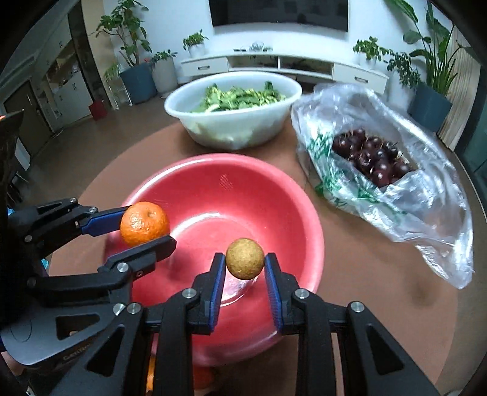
> If this photo were flipped left-to-right, would the brown fruit at 244,257 be to the left or right of the orange at 144,221? Format: JSON
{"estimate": "left"}
> With a horizontal ruler's zero at the left edge of the photo, which has the smaller reading, the orange at 144,221 or the brown fruit at 244,257? Format: JSON
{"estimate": "the orange"}
